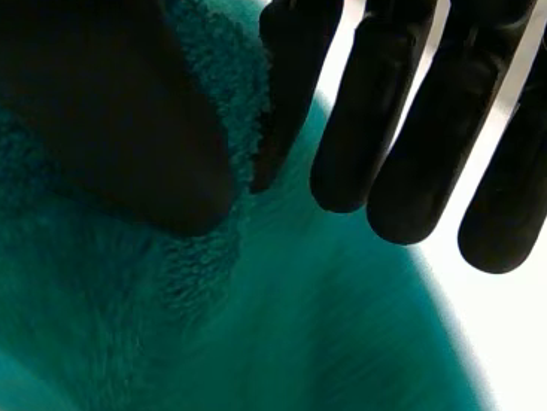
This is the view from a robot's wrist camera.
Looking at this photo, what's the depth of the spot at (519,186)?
The depth is 11.7 centimetres.

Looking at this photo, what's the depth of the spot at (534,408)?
The depth is 19.7 centimetres.

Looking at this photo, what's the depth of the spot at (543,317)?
The depth is 25.8 centimetres.

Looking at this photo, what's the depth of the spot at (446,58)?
The depth is 12.6 centimetres.

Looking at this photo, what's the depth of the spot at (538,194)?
The depth is 11.7 centimetres.

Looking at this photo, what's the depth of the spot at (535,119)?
The depth is 11.7 centimetres.

